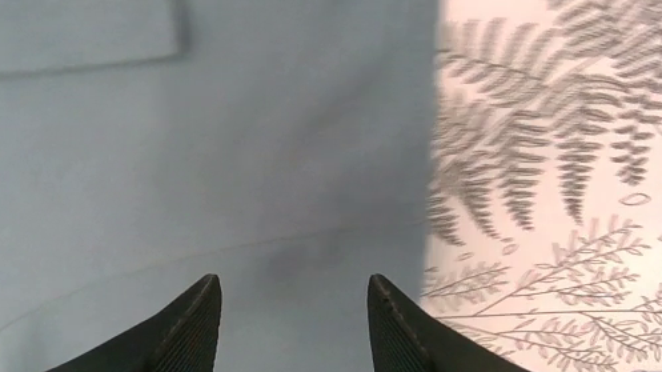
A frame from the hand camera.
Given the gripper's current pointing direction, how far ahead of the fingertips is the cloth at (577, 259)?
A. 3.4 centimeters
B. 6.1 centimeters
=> A
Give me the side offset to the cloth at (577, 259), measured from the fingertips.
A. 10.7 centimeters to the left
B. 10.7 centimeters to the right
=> B
